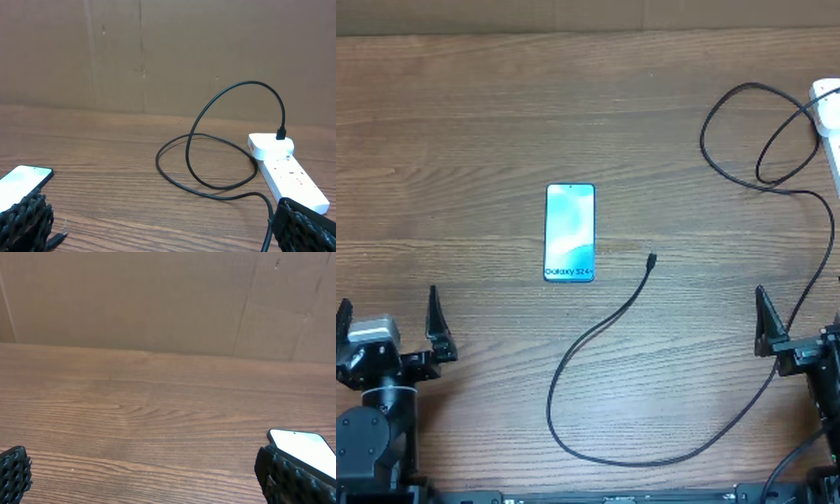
Determine the axial distance between the fingertips and the phone located at (309, 454).
(A) 7.8 cm (B) 16.0 cm
(B) 16.0 cm
Gripper needs to go left or right to reach the phone located at (309, 454)?
(A) right (B) left
(A) right
